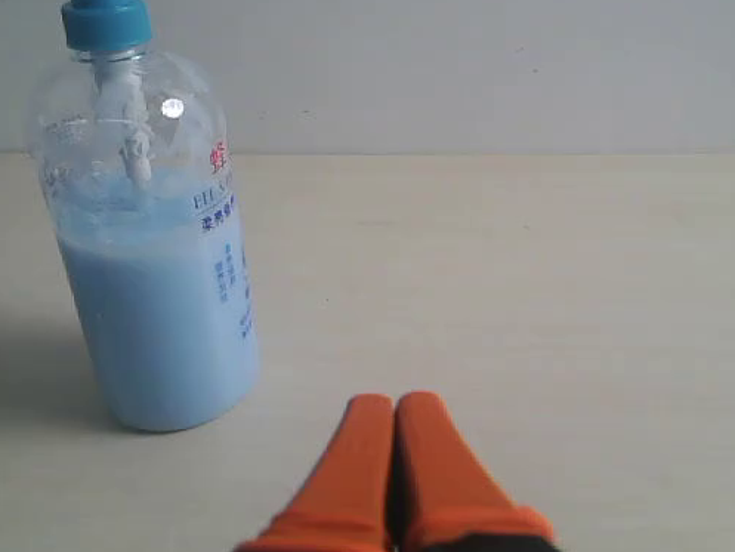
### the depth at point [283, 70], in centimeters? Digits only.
64.4

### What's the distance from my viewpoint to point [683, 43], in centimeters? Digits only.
60.0

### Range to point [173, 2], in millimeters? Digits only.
620

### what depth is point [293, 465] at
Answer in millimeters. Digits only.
368

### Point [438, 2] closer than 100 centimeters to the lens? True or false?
true

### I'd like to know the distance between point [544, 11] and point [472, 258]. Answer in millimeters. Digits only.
229

